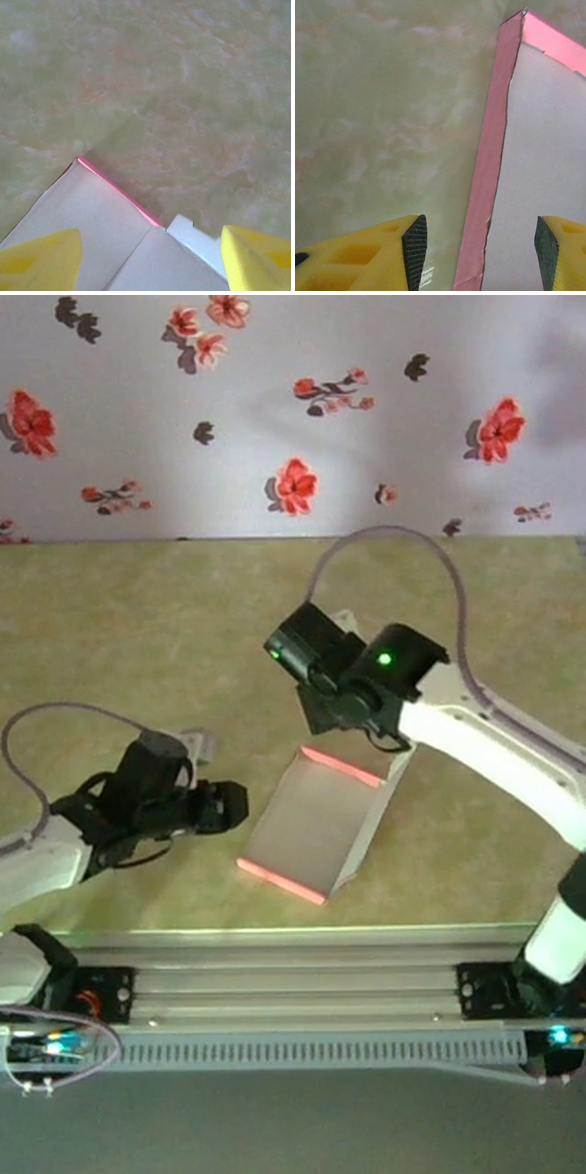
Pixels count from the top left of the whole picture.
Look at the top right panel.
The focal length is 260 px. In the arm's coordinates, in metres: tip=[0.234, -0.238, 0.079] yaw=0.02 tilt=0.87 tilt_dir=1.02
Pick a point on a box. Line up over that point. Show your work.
Box: pixel (551, 171)
Spot straight below the gripper: (417, 199)
Error right in the picture ≈ 0.109 m
Error up in the picture ≈ 0.020 m
Picture right, in the arm's axes = (cos(yaw), sin(yaw)) = (cos(0.02), sin(0.02)) = (1.000, 0.020)
Picture up, in the arm's axes = (-sin(yaw), cos(yaw)) = (-0.020, 1.000)
Move = error right × picture right + error up × picture up = 0.109 × (1.000, 0.020) + 0.020 × (-0.020, 1.000) = (0.109, 0.022) m
Target = tip + move = (0.234, -0.238) + (0.109, 0.022) = (0.343, -0.216) m
Distance to move = √(0.109² + 0.022²) = 0.111 m
Lined up before moving (within 0.02 m)? 0.111 ≥ 0.02, so no
